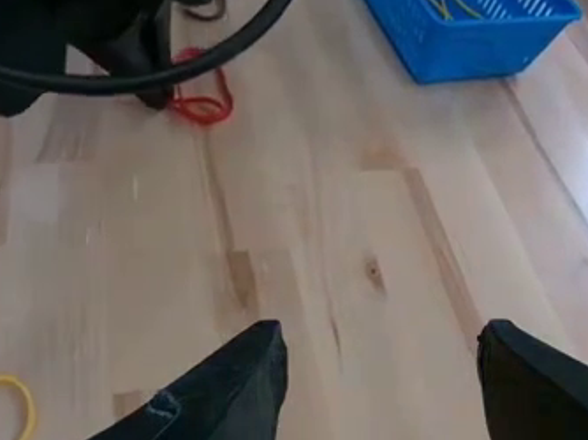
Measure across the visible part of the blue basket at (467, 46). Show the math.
Physical span ≈ 13.8 cm
Edges: (372, 11), (580, 11)
Span in the image = 580 - 372 = 208 px
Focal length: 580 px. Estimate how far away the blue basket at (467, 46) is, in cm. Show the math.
Distance = focal length · physical span / span in the image = 580 · 13.8 / 208 = 38.5 cm
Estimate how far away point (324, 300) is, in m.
0.279
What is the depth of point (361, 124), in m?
0.353
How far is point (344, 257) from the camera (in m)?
0.295
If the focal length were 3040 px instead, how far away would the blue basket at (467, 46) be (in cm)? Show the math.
Distance = focal length · physical span / span in the image = 3040 · 13.8 / 208 = 201.7 cm
